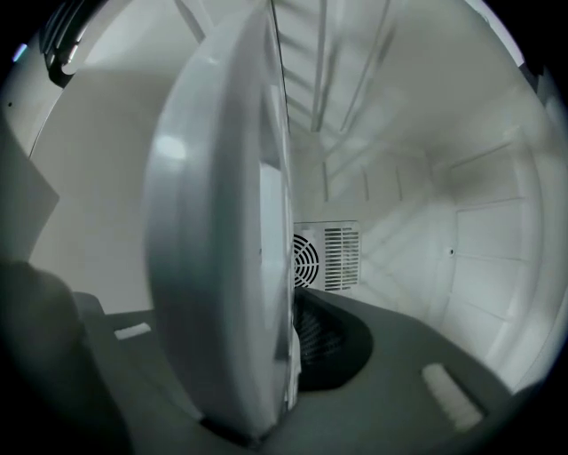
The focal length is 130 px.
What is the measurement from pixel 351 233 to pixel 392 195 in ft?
0.304

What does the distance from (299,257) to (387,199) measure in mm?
158

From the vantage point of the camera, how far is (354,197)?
0.174 metres

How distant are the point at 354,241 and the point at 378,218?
0.051 m

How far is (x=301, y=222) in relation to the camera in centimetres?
17.6

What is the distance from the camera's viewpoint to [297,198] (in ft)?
0.582

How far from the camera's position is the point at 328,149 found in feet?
0.576

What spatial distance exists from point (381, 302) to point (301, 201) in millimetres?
211

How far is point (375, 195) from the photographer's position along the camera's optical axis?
17.2cm

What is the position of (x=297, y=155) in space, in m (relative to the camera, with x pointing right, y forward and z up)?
(0.020, 0.178, 0.099)

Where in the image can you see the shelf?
(223,250)

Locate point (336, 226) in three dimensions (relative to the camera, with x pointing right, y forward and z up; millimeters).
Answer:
(72, 175, -1)

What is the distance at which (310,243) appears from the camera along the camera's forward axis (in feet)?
0.575

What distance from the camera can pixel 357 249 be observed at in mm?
174

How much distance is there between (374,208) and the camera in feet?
0.565
